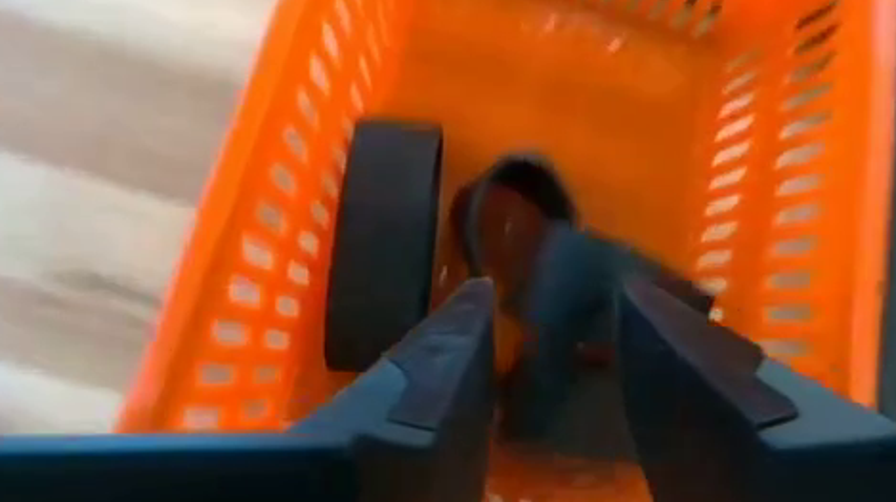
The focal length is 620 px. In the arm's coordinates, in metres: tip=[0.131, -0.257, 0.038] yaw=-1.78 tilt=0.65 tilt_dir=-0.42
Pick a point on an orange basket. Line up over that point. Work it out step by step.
Orange basket: at (618, 8)
Where the gripper would land: (551, 307)
Gap right in the picture ≈ 0.027 m
Gap up in the picture ≈ 0.083 m
Picture right, in the arm's axes = (cos(yaw), sin(yaw)) = (cos(-1.78), sin(-1.78)) = (-0.208, -0.978)
Picture up, in the arm's axes = (-sin(yaw), cos(yaw)) = (0.978, -0.208)
Move = gap right × picture right + gap up × picture up = 0.027 × (-0.208, -0.978) + 0.083 × (0.978, -0.208) = (0.076, -0.044) m
Goal = tip + move = (0.131, -0.257) + (0.076, -0.044) = (0.207, -0.301) m
Length of the move = √(0.076² + (-0.044)²) = 0.088 m
Already lined up (within 0.02 m)? 0.088 ≥ 0.02, so no
